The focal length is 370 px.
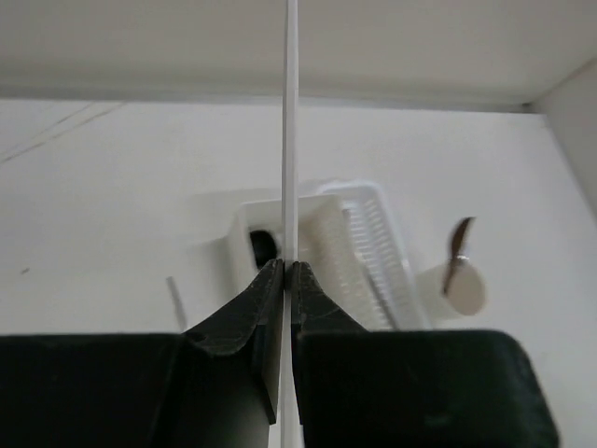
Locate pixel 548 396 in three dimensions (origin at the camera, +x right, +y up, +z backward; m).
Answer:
(0.370, -0.250, -0.541)

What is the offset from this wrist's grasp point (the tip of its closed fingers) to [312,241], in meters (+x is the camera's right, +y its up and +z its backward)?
(0.020, 0.000, -0.344)

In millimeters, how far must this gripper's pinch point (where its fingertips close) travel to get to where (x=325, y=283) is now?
338

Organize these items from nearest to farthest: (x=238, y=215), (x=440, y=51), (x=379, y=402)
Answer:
(x=379, y=402), (x=238, y=215), (x=440, y=51)

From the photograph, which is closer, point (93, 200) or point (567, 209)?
point (93, 200)

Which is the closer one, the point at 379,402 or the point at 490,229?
the point at 379,402

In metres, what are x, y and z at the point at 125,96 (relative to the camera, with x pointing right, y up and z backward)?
(-0.242, 0.183, -0.499)

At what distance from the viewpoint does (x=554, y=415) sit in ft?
1.75

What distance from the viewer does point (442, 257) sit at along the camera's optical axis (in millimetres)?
572

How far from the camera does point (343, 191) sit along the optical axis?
0.52m

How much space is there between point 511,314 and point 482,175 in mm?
253

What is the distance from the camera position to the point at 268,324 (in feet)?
0.28

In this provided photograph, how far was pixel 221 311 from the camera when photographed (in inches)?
3.63

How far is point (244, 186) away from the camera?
1.654 ft

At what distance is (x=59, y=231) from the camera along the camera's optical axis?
0.41 m

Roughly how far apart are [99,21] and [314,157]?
0.32 metres

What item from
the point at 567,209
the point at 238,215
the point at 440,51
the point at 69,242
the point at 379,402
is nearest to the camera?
the point at 379,402

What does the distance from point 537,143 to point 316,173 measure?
53.5 centimetres

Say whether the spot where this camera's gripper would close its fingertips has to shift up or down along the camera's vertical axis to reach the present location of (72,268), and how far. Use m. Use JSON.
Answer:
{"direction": "down", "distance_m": 0.027}

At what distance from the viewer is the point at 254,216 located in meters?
0.41

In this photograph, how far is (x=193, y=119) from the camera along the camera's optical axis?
516mm

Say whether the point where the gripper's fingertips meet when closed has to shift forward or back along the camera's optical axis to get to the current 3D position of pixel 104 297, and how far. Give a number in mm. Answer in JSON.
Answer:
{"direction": "forward", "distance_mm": 248}

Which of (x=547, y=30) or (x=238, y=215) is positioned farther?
(x=547, y=30)

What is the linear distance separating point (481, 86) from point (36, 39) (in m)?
0.73

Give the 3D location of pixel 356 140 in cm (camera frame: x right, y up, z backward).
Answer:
(9.2, 14.6, -60.2)

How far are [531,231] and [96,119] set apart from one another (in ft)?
2.39

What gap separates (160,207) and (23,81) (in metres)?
0.24
